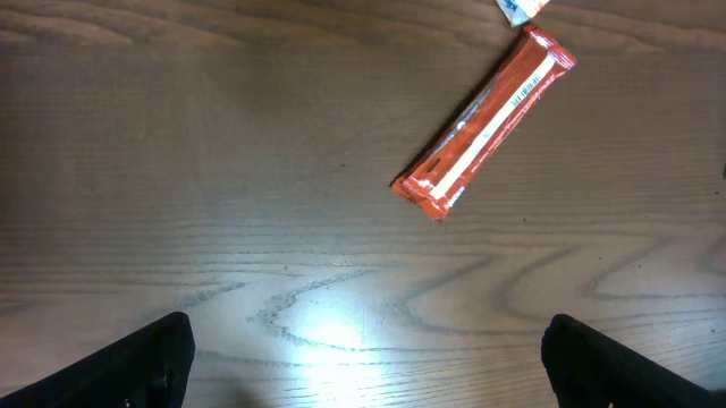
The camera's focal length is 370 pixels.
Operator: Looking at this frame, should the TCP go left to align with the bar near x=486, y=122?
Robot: No
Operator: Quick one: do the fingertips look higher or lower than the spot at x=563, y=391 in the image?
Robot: Higher
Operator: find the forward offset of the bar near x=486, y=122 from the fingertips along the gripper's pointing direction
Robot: Approximately 22.4 cm
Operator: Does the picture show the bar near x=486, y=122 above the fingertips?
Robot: Yes
